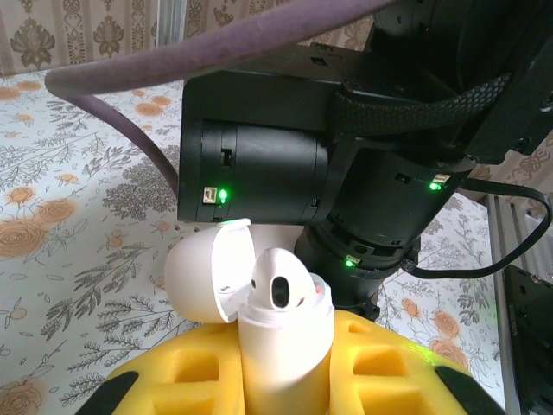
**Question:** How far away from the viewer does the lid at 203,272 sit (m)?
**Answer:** 0.066 meters

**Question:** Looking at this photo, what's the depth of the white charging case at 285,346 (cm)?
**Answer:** 6.4 centimeters

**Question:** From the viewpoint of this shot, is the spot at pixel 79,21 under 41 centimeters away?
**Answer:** No

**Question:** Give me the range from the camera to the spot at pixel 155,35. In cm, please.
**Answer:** 72.4 centimeters

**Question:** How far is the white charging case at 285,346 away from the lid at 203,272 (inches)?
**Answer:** 0.8 inches

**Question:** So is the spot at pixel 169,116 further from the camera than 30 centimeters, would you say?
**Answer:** Yes

